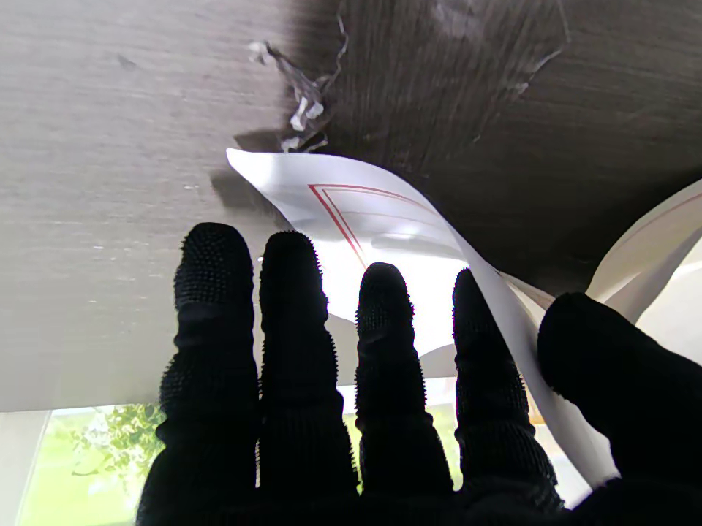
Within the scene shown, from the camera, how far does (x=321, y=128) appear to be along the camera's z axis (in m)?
0.096

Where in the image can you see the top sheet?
[374, 219]

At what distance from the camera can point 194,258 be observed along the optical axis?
9.0 centimetres

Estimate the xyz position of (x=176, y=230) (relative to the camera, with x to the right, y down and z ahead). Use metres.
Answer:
(-0.057, -0.011, 0.134)

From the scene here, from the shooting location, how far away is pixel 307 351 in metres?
0.092

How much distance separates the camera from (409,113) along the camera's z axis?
9.5 centimetres

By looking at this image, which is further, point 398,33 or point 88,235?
point 88,235

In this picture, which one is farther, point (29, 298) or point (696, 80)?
point (29, 298)

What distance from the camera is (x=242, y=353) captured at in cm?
8.8

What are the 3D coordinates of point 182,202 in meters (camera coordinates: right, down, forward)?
(-0.049, -0.018, 0.120)

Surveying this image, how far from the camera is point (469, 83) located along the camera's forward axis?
8.7 cm

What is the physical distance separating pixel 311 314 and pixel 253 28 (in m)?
0.060

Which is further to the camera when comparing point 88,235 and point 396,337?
point 88,235

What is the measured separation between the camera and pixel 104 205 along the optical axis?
0.119m

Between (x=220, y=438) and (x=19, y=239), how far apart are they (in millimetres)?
104

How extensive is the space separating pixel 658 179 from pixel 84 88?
0.538 feet

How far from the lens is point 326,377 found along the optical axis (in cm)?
9.2

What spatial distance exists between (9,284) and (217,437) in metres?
0.137
